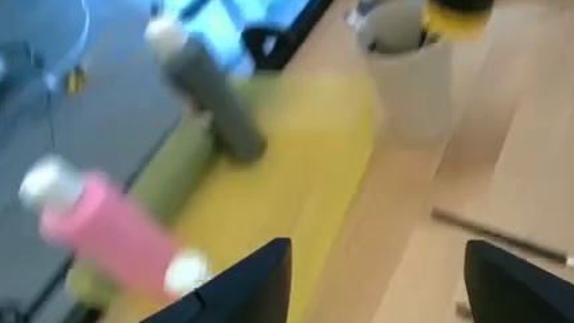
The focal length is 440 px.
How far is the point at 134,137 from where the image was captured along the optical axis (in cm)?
219.5

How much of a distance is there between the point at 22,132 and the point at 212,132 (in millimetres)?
2592

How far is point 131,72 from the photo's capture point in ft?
8.643

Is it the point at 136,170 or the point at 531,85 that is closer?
the point at 531,85

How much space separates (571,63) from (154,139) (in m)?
1.943

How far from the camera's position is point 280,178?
0.445 m

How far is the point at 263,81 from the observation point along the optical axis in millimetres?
455

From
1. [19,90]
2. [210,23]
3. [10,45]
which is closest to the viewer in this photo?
[210,23]

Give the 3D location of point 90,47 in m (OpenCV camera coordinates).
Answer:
(-1.273, -0.744, 3.054)

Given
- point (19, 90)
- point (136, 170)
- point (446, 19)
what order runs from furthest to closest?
point (19, 90)
point (136, 170)
point (446, 19)

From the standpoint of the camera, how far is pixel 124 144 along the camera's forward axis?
7.165ft

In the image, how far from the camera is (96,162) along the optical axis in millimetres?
2174

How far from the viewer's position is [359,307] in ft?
1.067

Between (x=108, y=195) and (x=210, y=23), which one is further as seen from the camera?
(x=210, y=23)

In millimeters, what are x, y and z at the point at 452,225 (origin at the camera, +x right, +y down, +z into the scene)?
(134, 52, 339)

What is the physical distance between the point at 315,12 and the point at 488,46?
0.248 metres

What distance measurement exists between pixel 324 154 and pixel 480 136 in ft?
0.498

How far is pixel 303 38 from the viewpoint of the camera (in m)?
0.594

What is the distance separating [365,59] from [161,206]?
0.246 metres

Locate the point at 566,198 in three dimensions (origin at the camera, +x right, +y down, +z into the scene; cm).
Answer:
(21.8, 2.8, 31.5)

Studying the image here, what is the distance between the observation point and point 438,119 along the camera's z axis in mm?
386

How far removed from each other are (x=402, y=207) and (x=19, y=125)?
2849 millimetres

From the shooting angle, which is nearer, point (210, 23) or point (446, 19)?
point (446, 19)
